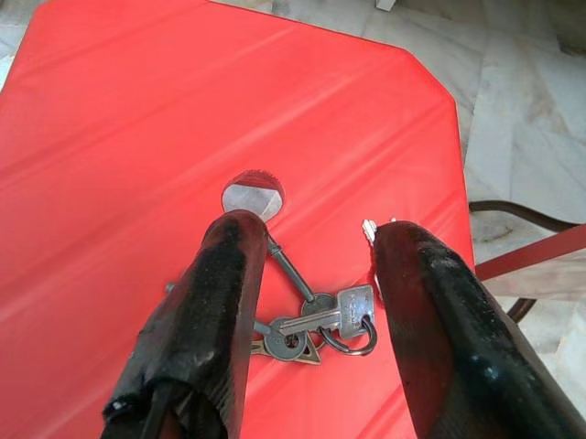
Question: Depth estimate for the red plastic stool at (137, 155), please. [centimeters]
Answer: Somewhere near 18.2 centimeters.

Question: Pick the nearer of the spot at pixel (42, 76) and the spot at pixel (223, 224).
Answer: The spot at pixel (223, 224) is in front.

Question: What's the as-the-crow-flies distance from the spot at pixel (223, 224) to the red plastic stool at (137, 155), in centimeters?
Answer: That's roughly 11.9 centimeters.

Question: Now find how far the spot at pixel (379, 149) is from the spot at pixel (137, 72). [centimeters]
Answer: Best guess: 14.1 centimeters.

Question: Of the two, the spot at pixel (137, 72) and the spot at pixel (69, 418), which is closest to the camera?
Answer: The spot at pixel (69, 418) is nearer.

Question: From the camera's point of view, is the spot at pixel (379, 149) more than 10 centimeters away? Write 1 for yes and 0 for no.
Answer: 1

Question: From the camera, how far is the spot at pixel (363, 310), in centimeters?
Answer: About 17.2 centimeters.

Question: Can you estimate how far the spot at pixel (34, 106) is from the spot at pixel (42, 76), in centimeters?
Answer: It comes to 1.8 centimeters.

